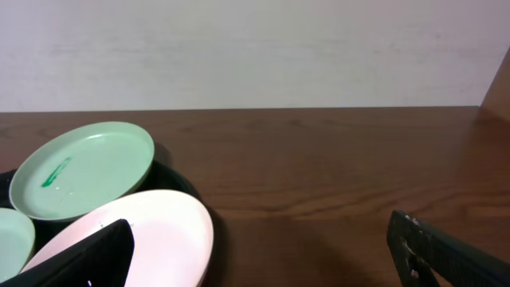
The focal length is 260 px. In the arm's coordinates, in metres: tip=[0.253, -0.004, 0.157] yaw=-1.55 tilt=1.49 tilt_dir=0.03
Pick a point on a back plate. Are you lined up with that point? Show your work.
Back plate: pixel (84, 169)
Where the gripper would land if it went straight down: below the image
Offset right in the image ~ -0.254 m
Offset up in the image ~ 0.243 m
Image right, in the arm's axes = (cos(yaw), sin(yaw)) = (cos(-1.55), sin(-1.55)) = (0.021, -1.000)
Image up, in the arm's axes = (-sin(yaw), cos(yaw)) = (1.000, 0.021)
Move = offset right * image right + offset up * image up = -0.254 * (0.021, -1.000) + 0.243 * (1.000, 0.021) = (0.238, 0.259) m
Target = tip + move = (0.253, -0.004) + (0.238, 0.259) = (0.491, 0.255) m
Length of the move = sqrt(0.238**2 + 0.259**2) = 0.352 m
Lined up (within 0.02 m)? 0.352 >= 0.02, so no
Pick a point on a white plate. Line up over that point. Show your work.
White plate: pixel (160, 232)
Where the gripper would land if it went straight down: below the image
Offset right in the image ~ -0.110 m
Offset up in the image ~ 0.141 m
Image right, in the arm's axes = (cos(yaw), sin(yaw)) = (cos(-1.55), sin(-1.55)) = (0.021, -1.000)
Image up, in the arm's axes = (-sin(yaw), cos(yaw)) = (1.000, 0.021)
Move = offset right * image right + offset up * image up = -0.110 * (0.021, -1.000) + 0.141 * (1.000, 0.021) = (0.139, 0.113) m
Target = tip + move = (0.253, -0.004) + (0.139, 0.113) = (0.392, 0.109) m
Length of the move = sqrt(0.139**2 + 0.113**2) = 0.179 m
Lined up already (within 0.02 m)? 0.179 >= 0.02, so no
